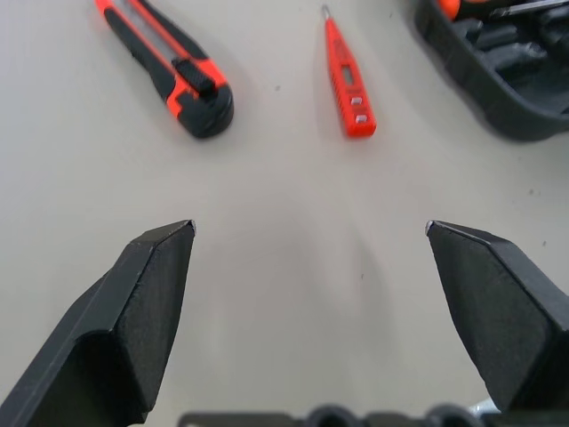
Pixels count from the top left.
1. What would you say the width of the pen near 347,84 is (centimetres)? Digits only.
1.8
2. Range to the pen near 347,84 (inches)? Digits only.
8.2
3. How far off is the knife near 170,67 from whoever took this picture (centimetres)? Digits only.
20.0
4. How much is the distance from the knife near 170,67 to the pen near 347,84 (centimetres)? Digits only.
10.4
